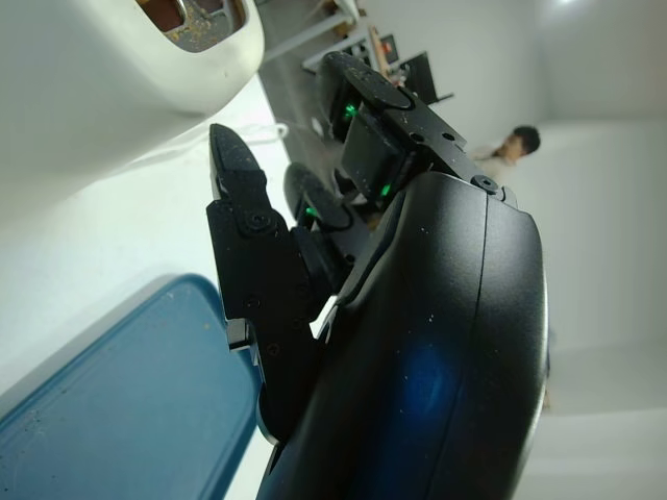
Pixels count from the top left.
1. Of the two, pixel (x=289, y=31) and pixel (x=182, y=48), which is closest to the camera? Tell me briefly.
Should be pixel (x=182, y=48).
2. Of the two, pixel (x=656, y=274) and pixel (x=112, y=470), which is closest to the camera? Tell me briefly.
Should be pixel (x=112, y=470).
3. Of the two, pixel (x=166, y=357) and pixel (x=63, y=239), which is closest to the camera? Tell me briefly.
Should be pixel (x=63, y=239).
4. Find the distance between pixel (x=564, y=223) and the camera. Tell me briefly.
About 282 centimetres.
